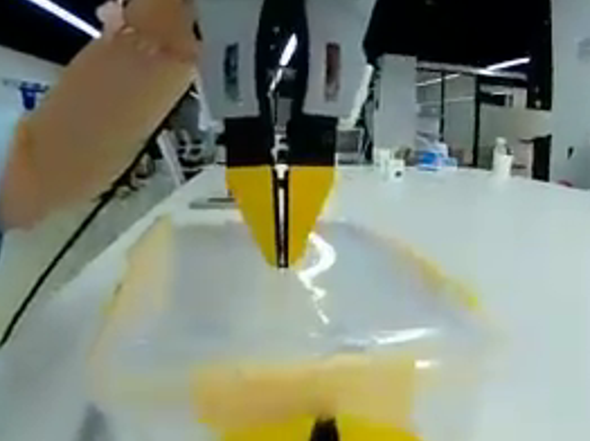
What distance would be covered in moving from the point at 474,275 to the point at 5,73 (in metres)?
6.038

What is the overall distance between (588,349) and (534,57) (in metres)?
4.341

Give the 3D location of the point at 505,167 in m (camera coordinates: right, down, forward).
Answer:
(0.763, -0.192, 1.593)

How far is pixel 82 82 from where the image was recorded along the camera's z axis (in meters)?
0.306

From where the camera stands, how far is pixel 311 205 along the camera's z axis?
21.4 cm

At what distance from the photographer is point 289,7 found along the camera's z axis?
20.6cm

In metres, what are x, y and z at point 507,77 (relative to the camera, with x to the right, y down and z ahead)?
(2.451, -1.662, 4.917)

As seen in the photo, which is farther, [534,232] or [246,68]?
[534,232]

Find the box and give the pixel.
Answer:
[298, 331]

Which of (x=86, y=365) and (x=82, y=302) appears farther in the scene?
(x=82, y=302)

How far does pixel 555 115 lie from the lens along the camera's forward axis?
334.8cm

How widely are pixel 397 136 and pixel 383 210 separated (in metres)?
4.759

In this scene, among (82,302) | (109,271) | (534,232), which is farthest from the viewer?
(534,232)

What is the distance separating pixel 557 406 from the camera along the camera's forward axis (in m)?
0.219

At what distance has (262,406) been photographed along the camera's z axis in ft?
0.401

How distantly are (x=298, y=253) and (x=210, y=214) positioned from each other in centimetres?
58.0

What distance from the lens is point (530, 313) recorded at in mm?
355

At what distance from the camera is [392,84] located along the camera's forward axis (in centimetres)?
531.7
